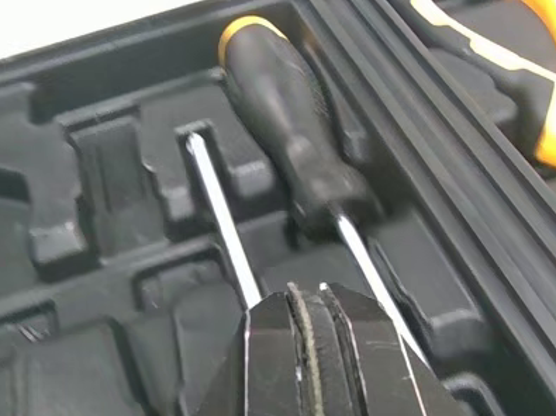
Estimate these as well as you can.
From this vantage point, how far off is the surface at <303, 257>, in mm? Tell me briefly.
The camera is separated from the surface at <303, 257> by 130 mm.
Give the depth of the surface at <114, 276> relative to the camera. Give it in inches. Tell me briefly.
From where the picture was taken, the surface at <114, 276> is about 5.6 in away.
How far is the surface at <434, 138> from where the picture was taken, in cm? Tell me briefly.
The z-distance from the camera to the surface at <434, 138> is 14.2 cm.
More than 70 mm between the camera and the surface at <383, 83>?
Yes
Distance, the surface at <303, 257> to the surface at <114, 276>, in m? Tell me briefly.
From the surface at <303, 257> to the surface at <114, 276> it is 0.050 m.
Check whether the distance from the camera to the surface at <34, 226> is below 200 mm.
Yes
